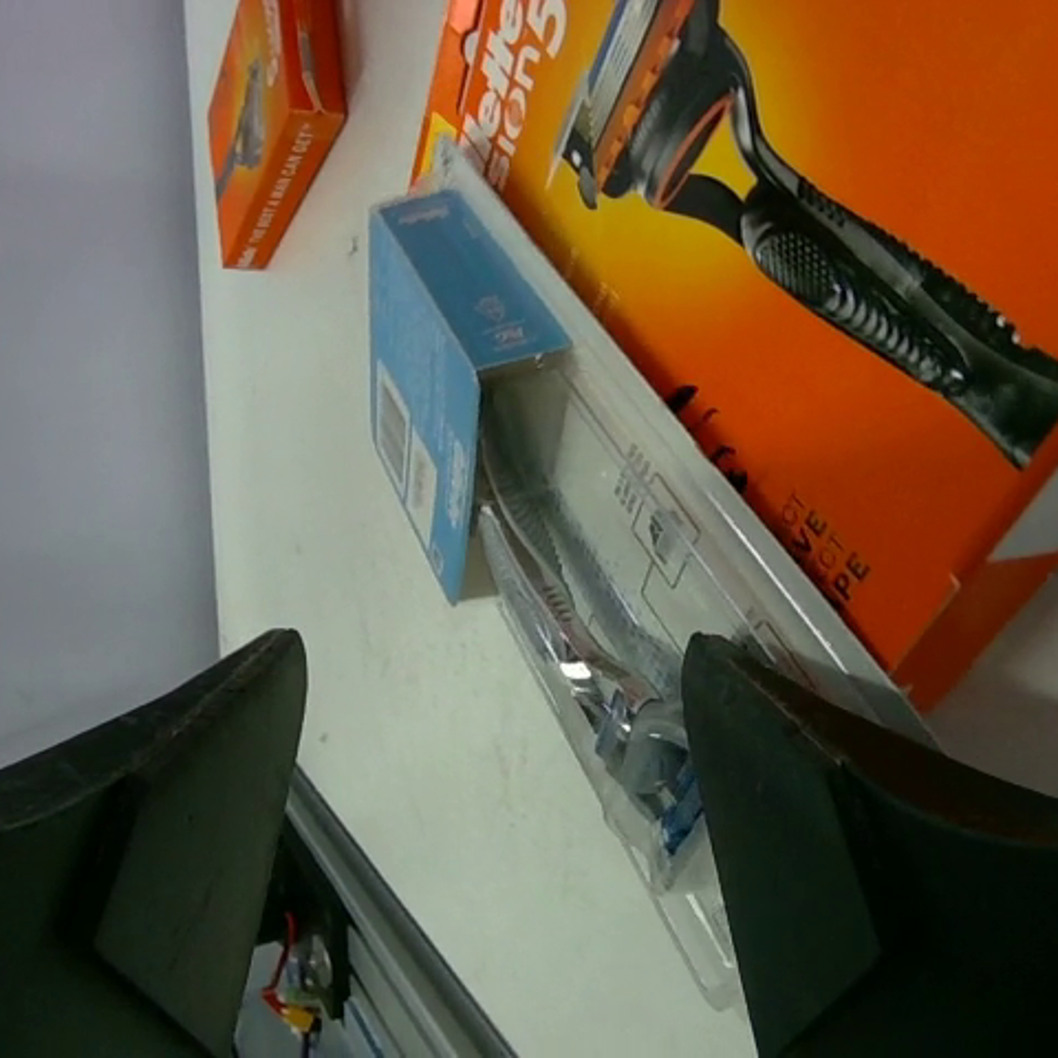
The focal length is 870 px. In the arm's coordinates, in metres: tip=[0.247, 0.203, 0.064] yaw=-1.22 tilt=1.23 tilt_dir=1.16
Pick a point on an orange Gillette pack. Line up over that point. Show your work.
Orange Gillette pack: at (889, 236)
Where the gripper would land: (642, 613)
Error right in the image: about 0.046 m
Error up in the image: about 0.062 m
Image right, in the arm's axes = (cos(yaw), sin(yaw)) = (cos(-1.22), sin(-1.22)) = (0.344, -0.939)
Image up, in the arm's axes = (-sin(yaw), cos(yaw)) = (0.939, 0.344)
Move = error right * image right + error up * image up = 0.046 * (0.344, -0.939) + 0.062 * (0.939, 0.344) = (0.074, -0.022) m
Target = tip + move = (0.247, 0.203) + (0.074, -0.022) = (0.321, 0.181) m
Length of the move = sqrt(0.074^2 + (-0.022)^2) = 0.077 m
Lined up before moving (within 0.02 m)? 0.077 >= 0.02, so no
